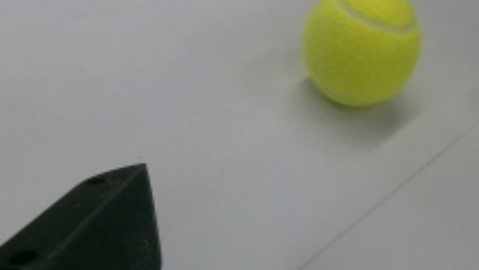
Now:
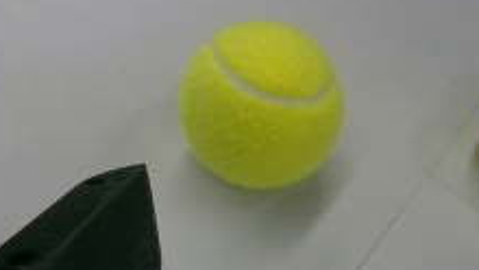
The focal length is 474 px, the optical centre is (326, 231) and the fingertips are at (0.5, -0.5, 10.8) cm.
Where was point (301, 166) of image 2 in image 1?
[386, 79]
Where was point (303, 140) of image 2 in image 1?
[391, 58]
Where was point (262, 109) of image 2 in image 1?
[364, 30]
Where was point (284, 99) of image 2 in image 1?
[380, 25]
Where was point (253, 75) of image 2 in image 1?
[361, 7]
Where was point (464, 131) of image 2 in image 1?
out of view
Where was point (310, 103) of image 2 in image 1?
[398, 32]
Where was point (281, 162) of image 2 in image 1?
[373, 72]
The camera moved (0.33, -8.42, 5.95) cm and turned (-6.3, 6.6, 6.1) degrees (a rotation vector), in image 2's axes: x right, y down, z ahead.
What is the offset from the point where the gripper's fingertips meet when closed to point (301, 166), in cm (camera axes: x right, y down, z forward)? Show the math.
Same point in image 1: (386, 79)
Lens distortion: small
Corrected for the turn = (386, 79) rotated by (6.3, -6.6, -6.1) degrees = (313, 17)
Disparity in y = 17 − 166 = -149 px
Pixels from centre = 17 − 231 = -214 px
Depth = (focal length × move down − pixels from centre × move ahead) ÷ disparity = (474 × (-8.42) − (-214) × 5.95) ÷ (-149) = (-3991.08 − (-1273.3)) ÷ (-149) = -2717.78 ÷ (-149) = 18.2 cm
Right of the camera = (x − centre x) × depth ÷ focal length = (301 − 326) × 18.2 ÷ 474 = -1.0 cm
Down from the camera = (y − centre y) × depth ÷ focal length = (166 − 231) × 18.2 ÷ 474 = -2.5 cm
Offset = (right, down, depth) − fingertips = (-1.0, -2.5, 18.2) − (0.5, -0.5, 10.8) = (-1.5, -2.0, 7.4) cm
Between the fingers? no
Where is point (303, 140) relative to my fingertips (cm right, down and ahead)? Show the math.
Same point in image 1: (391, 58)
Lens distortion: small
Corrected for the turn = (391, 58) rotated by (6.3, -6.6, -6.1) degrees = (316, -6)
Disparity in y = -6 − 140 = -146 px
Pixels from centre = -6 − 231 = -237 px
Depth = (focal length × move down − pixels from centre × move ahead) ÷ disparity = (474 × (-8.42) − (-237) × 5.95) ÷ (-146) = (-3991.08 − (-1410.15)) ÷ (-146) = -2580.93 ÷ (-146) = 17.7 cm
Right of the camera = (x − centre x) × depth ÷ focal length = (303 − 326) × 17.7 ÷ 474 = -0.9 cm
Down from the camera = (y − centre y) × depth ÷ focal length = (140 − 231) × 17.7 ÷ 474 = -3.4 cm
Offset = (right, down, depth) − fingertips = (-0.9, -3.4, 17.7) − (0.5, -0.5, 10.8) = (-1.4, -2.9, 6.9) cm
Between the fingers? no
